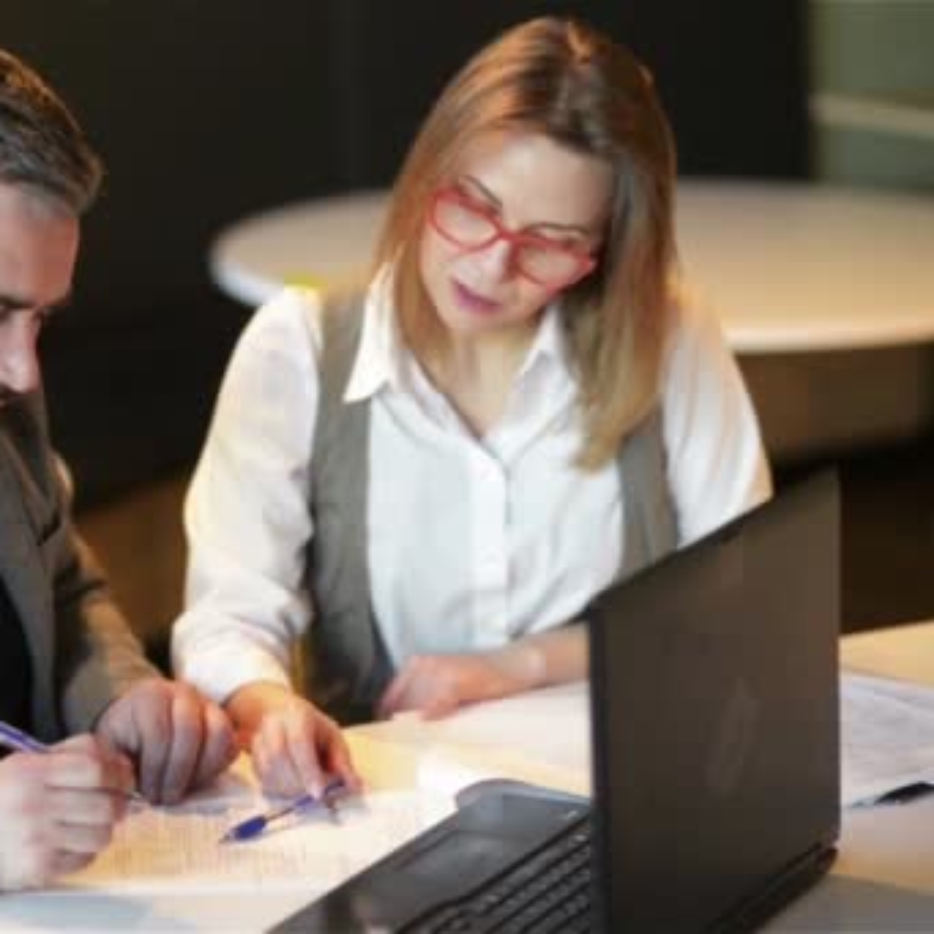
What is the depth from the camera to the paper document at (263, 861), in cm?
199.4
